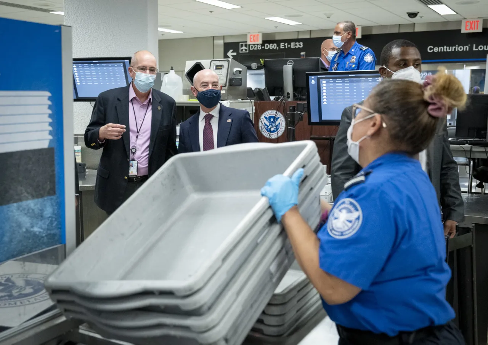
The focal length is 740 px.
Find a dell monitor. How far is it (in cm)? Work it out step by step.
Location: (336, 94)
Endpoints: (308, 109), (378, 71)
Span in pixels = √((378 − 308)² + (109 − 71)²) = 80 px
Physical span ≈ 49.1 cm
Distance from the camera = focal length × physical span ÷ span in pixels = 740 × 49.1 ÷ 80 = 454.2 cm
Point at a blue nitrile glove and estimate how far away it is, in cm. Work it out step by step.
Location: (282, 192)
Endpoints: (273, 211), (300, 167)
Span in pixels = √((300 − 273)² + (211 − 167)²) = 52 px
Physical span ≈ 14.0 cm
Distance from the camera = focal length × physical span ÷ span in pixels = 740 × 14.0 ÷ 52 = 199.2 cm
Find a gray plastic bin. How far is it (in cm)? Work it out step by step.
Location: (210, 288)
Endpoints: (58, 302), (317, 205)
Span in pixels = √((317 − 58)² + (302 − 205)²) = 277 px
Physical span ≈ 67.6 cm
Distance from the camera = focal length × physical span ÷ span in pixels = 740 × 67.6 ÷ 277 = 180.6 cm
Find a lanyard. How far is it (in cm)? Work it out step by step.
Location: (137, 129)
Endpoints: (132, 160), (148, 102)
Span in pixels = √((148 − 132)² + (160 − 102)²) = 60 px
Physical span ≈ 30.9 cm
Distance from the camera = focal length × physical span ÷ span in pixels = 740 × 30.9 ÷ 60 = 381.1 cm
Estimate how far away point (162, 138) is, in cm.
382.8
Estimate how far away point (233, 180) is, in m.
2.461
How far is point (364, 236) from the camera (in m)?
1.931
